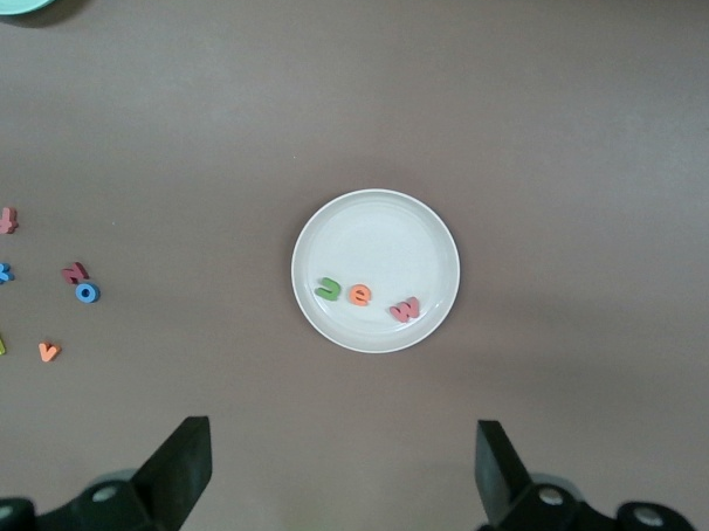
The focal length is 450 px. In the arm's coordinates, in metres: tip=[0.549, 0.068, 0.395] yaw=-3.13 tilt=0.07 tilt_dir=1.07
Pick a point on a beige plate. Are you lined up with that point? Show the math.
Beige plate: at (374, 216)
Where the gripper would land: (375, 258)
Error right in the picture ≈ 0.001 m
Error up in the picture ≈ 0.050 m
Picture right, in the arm's axes = (cos(yaw), sin(yaw)) = (cos(-3.13), sin(-3.13)) = (-1.000, -0.012)
Picture up, in the arm's axes = (-sin(yaw), cos(yaw)) = (0.012, -1.000)
Move = error right × picture right + error up × picture up = 0.001 × (-1.000, -0.012) + 0.050 × (0.012, -1.000) = (0.000, -0.050) m
New position = tip + move = (0.549, 0.068) + (0.000, -0.050) = (0.549, 0.018) m
Distance to move = √(0.000² + (-0.050)²) = 0.050 m
Lined up (within 0.02 m)? 0.050 ≥ 0.02, so no
